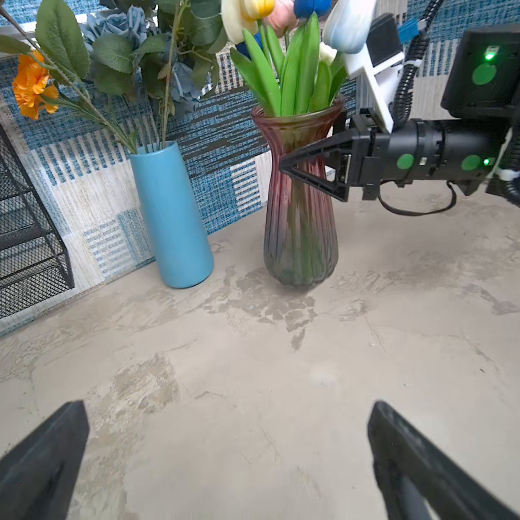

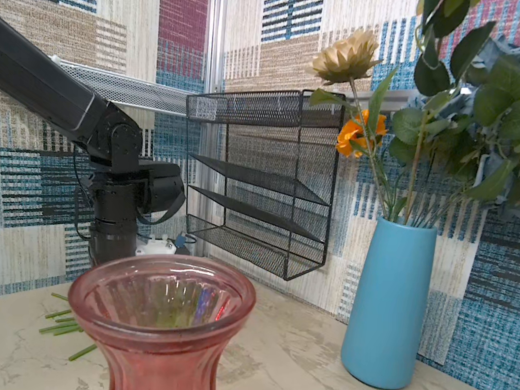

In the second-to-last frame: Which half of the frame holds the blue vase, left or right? left
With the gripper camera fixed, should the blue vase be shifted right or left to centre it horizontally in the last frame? left
